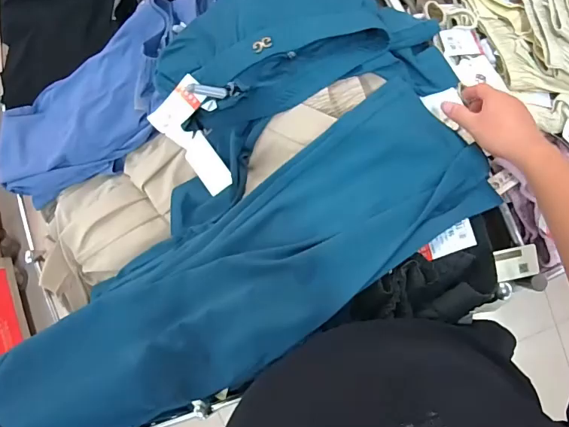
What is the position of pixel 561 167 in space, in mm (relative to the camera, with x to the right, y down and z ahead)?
(279, -55, 412)

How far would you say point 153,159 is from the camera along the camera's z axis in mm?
772

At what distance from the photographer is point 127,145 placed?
785 mm

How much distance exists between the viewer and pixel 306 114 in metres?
0.620

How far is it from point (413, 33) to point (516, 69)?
171 mm

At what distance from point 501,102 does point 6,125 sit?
0.886 m

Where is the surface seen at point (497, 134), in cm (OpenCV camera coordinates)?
(24.2, -9.8, 49.2)

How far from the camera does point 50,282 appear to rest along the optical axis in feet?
2.567

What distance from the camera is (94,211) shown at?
817mm

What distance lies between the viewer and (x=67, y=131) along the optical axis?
2.559ft

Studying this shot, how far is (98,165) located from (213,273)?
0.378 metres

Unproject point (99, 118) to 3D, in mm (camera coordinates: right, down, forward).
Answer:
(-335, -177, 776)

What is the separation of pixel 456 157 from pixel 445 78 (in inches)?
5.26

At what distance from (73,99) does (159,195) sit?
0.879 feet

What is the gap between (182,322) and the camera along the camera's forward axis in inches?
22.52

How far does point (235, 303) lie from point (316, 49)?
1.155 feet

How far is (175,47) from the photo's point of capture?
0.629 meters

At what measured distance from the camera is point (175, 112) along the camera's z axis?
650mm
